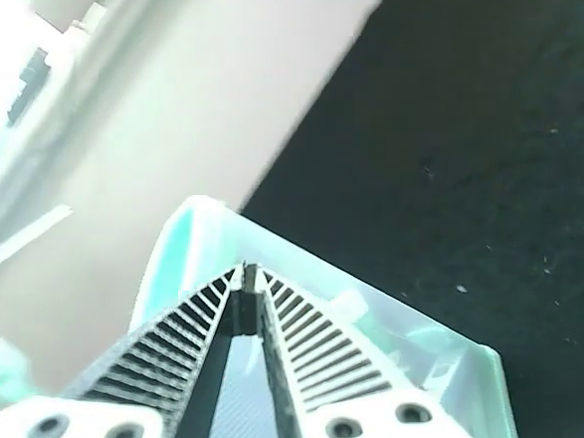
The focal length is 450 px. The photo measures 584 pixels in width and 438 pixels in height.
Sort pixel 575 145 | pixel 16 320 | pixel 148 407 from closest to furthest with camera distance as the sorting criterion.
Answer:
pixel 148 407 → pixel 575 145 → pixel 16 320

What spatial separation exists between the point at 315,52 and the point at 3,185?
17.54 inches

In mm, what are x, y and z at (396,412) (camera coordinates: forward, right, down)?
(77, 18, 33)

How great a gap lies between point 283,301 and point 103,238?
0.568 metres

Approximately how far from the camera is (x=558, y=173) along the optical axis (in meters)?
0.306

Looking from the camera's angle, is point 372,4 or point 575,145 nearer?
point 575,145

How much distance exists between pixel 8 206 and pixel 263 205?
1.053 feet

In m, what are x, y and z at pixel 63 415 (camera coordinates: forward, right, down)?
(0.074, -0.037, 0.032)

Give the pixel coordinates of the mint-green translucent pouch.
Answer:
(409, 341)

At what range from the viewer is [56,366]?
665mm

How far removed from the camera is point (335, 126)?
1.759 ft

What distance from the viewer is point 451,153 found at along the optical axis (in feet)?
1.259

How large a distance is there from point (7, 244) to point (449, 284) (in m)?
0.545

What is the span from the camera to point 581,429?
0.236 metres

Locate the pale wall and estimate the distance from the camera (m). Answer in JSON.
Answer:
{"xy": [221, 92], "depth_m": 0.613}

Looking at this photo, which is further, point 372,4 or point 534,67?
point 372,4

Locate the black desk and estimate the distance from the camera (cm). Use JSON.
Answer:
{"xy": [488, 121], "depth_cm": 36.9}

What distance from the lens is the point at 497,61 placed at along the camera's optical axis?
0.389m

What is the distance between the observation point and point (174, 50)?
57.1 cm

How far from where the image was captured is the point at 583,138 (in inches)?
11.92
